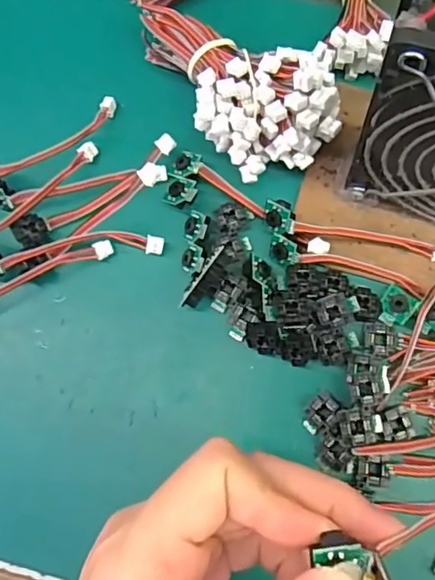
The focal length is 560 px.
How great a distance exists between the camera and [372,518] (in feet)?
0.554

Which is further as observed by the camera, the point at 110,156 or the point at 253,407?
the point at 110,156

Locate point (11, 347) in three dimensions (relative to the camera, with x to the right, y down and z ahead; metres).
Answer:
(-0.096, 0.026, 0.274)

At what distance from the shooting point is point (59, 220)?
0.921 feet

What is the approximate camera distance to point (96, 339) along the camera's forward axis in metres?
0.269

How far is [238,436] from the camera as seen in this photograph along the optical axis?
9.93 inches

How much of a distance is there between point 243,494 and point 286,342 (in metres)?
0.095

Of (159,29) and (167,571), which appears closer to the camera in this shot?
(167,571)

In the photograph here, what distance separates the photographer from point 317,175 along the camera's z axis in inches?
10.66

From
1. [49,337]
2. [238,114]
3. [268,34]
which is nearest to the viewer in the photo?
[238,114]

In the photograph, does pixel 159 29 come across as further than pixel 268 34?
No

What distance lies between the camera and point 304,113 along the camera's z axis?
0.238 m

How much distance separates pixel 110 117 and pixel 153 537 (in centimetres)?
20.6

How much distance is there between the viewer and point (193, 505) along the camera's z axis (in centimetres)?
15.7

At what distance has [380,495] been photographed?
0.766 feet

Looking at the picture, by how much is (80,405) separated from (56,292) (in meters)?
0.055

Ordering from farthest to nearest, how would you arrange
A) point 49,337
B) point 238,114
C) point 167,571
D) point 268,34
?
point 268,34 > point 49,337 > point 238,114 > point 167,571

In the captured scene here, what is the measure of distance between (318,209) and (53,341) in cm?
14.0

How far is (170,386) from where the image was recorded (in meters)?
0.260

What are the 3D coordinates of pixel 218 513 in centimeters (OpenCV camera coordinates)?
(0.1, 6.1, 16.0)

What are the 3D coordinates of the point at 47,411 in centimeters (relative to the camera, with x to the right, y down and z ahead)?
(-7.6, 5.4, 26.4)

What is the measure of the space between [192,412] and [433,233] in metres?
0.140
